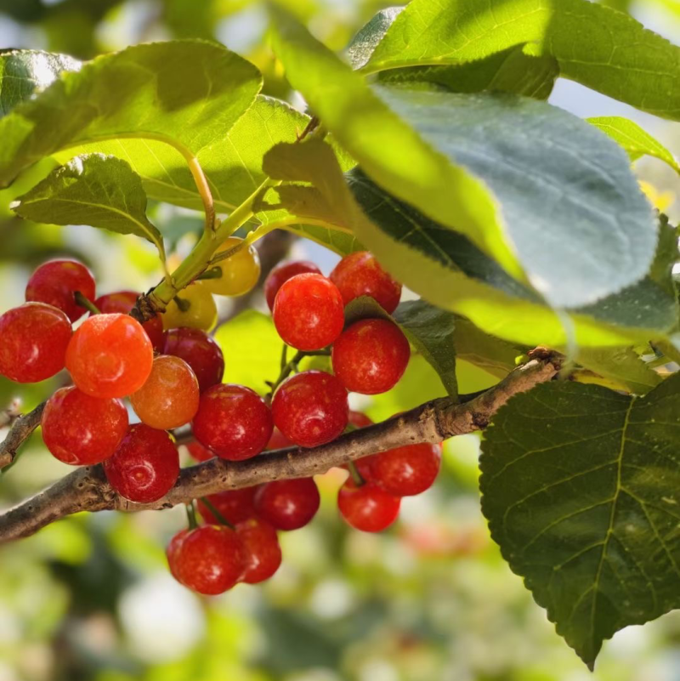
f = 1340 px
<question>How much jaw opening does the red cherry located at (82, 427) require?</question>
<answer>Around 1.5 cm across.</answer>
<question>Any idea how wide the cherry located at (110, 356) is?</question>
<answer>About 1.5 cm, judging by the image.</answer>
<question>Guess how far the green leaf located at (93, 198) is from the lens.</question>
<answer>24.5 cm.</answer>
